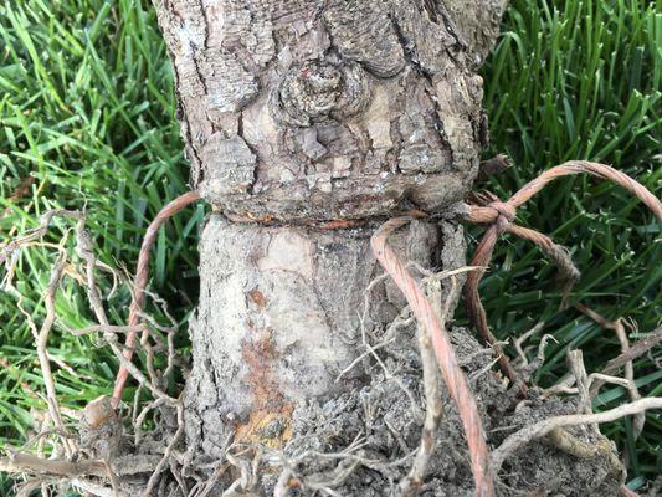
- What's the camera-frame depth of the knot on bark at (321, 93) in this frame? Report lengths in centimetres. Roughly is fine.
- roughly 41 cm
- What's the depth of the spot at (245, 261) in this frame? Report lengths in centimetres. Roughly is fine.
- roughly 44 cm
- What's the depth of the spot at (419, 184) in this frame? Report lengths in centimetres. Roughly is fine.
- roughly 43 cm
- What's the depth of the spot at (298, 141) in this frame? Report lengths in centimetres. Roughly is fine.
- roughly 42 cm
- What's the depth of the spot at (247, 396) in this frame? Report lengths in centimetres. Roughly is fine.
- roughly 44 cm
